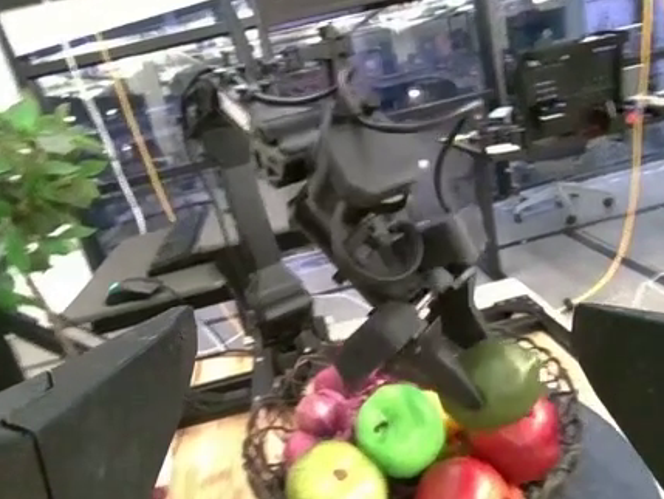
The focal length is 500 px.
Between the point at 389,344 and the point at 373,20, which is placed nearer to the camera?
the point at 389,344

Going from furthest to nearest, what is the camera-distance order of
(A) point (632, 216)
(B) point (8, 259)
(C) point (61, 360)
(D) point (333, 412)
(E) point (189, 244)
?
(A) point (632, 216) → (E) point (189, 244) → (C) point (61, 360) → (D) point (333, 412) → (B) point (8, 259)

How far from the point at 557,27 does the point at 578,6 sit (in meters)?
0.20

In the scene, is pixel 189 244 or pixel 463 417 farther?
pixel 189 244

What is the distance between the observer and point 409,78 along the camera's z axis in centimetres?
358.2

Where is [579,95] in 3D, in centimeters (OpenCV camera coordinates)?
(111.4, -69.3, 220.8)

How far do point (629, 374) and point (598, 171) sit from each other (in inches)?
162.20

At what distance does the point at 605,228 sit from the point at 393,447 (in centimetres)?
320.6

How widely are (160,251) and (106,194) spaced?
2.54 metres

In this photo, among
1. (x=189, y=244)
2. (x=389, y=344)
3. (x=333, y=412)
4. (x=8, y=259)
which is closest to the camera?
(x=389, y=344)

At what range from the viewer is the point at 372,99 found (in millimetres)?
357

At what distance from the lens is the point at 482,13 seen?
11.336 feet

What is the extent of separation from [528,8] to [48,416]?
419.1 cm

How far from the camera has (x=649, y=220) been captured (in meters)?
3.09

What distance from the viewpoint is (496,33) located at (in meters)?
3.50

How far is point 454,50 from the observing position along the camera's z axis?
354.4cm

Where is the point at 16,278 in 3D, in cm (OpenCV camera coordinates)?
(-27.8, 2.5, 44.3)

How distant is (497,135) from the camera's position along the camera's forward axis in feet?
8.25

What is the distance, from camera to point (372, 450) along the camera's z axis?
421 millimetres

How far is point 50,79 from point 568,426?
376.9 cm

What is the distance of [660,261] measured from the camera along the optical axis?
259.3 cm

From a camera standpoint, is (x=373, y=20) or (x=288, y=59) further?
(x=373, y=20)

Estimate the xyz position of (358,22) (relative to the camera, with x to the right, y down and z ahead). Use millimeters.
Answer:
(184, -1578, 3442)
